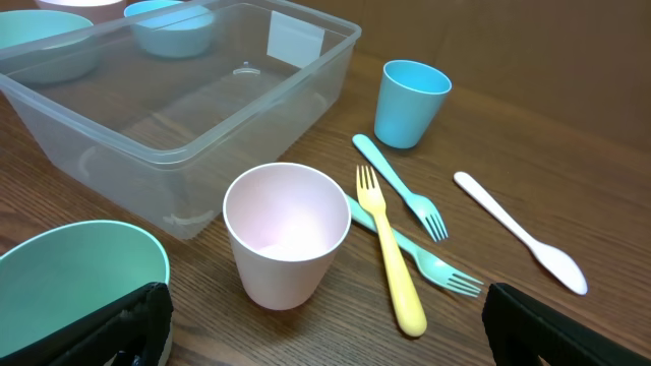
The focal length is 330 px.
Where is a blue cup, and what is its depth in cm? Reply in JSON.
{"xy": [401, 98], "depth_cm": 34.7}
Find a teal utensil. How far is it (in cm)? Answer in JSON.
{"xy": [417, 201], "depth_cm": 32.3}
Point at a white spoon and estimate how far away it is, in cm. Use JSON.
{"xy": [559, 263], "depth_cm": 29.5}
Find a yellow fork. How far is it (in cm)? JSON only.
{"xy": [408, 308], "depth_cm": 24.0}
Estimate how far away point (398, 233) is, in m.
0.290
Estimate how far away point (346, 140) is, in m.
0.398
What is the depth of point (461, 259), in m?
0.294
